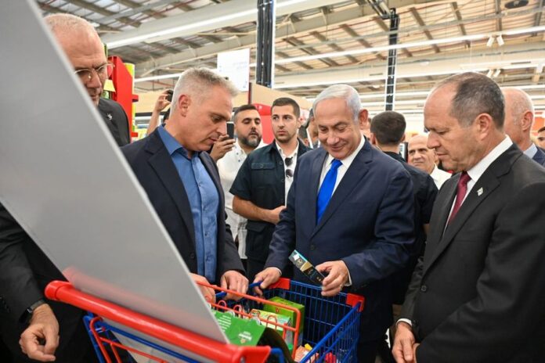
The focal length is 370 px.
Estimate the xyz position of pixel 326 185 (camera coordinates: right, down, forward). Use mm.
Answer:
(277, 22, 1889)

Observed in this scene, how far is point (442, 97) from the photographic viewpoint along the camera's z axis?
146 centimetres

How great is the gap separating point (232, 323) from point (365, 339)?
1.09m

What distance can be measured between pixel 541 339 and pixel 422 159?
2286 mm

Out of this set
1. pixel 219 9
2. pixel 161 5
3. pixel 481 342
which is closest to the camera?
pixel 481 342

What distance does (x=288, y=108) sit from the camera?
334 cm

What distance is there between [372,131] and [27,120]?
108 inches

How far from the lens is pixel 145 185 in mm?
1450

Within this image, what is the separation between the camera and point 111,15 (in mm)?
9953

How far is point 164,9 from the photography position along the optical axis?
383 inches

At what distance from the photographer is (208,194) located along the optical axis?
5.39ft

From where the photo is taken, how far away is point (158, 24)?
8.27 metres

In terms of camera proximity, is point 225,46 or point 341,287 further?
point 225,46

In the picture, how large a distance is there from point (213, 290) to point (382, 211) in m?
0.90

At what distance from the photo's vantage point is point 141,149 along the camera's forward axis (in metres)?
1.51

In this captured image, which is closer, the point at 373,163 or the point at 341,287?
the point at 341,287

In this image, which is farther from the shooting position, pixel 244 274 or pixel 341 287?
pixel 244 274

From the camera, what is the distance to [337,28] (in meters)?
11.0

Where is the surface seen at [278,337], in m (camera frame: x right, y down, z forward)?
(0.01, 0.34, 0.78)

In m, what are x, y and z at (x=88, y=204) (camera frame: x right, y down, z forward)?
(-0.25, 0.03, 0.50)

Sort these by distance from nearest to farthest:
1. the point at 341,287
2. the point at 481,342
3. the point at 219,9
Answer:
the point at 481,342 < the point at 341,287 < the point at 219,9

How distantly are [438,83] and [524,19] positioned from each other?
455 inches

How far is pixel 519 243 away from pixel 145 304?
115 cm
